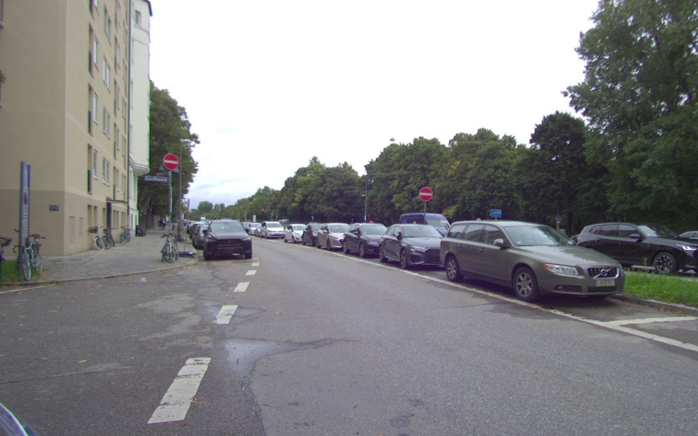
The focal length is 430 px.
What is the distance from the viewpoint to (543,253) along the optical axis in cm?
755

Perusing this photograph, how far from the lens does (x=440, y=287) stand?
8.93 m

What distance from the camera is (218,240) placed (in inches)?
684

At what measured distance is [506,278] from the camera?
27.5 ft

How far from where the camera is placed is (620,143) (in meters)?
39.6

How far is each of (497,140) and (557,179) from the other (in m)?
27.5

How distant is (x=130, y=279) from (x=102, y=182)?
55.5ft

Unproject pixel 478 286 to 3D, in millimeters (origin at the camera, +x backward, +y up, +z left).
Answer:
(-9106, -1416, -2773)

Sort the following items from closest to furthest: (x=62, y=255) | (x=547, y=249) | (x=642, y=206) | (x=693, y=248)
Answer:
(x=547, y=249) < (x=693, y=248) < (x=62, y=255) < (x=642, y=206)

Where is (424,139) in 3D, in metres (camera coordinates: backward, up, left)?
(-79.26, 14.20, -14.21)

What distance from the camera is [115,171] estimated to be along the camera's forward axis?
29770 mm

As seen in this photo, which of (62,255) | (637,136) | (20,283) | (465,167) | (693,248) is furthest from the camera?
(465,167)

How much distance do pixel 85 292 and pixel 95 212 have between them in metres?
17.0

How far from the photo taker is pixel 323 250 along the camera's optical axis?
70.7ft

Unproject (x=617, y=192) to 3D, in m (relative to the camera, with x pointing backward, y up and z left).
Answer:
(-42.81, 2.49, -27.45)

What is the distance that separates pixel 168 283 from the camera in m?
9.51

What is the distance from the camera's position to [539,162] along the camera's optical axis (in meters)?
49.1

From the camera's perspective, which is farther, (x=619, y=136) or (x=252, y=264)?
(x=619, y=136)

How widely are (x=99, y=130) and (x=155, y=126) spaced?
90.1ft

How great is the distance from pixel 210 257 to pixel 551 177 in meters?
41.9

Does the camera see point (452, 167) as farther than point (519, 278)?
Yes

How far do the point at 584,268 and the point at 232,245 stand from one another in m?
13.5

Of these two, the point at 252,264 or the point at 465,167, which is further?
the point at 465,167
